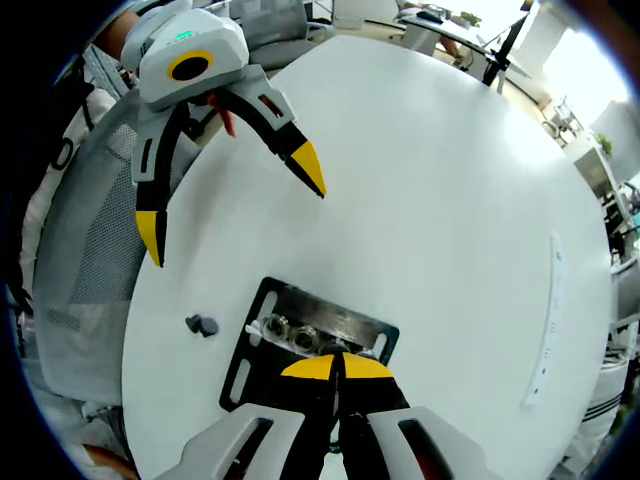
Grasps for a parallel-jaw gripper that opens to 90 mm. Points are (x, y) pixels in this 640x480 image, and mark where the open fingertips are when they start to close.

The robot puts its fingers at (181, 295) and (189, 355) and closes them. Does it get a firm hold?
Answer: No

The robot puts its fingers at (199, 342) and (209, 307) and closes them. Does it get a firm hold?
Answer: Yes

